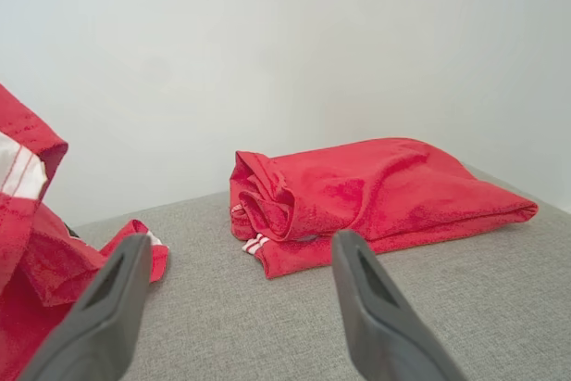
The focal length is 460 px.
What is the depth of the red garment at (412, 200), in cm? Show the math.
Real size ≈ 21.0 cm
Opposite edges: (232, 217), (510, 191)
Size in pixels = √((510 − 232)² + (217 − 191)²) = 279 px
Distance from the camera = focal length × real size / size in pixels = 460 × 21.0 / 279 = 34.6 cm
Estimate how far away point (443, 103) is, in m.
0.65
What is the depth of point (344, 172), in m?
0.37
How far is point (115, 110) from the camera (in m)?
0.56
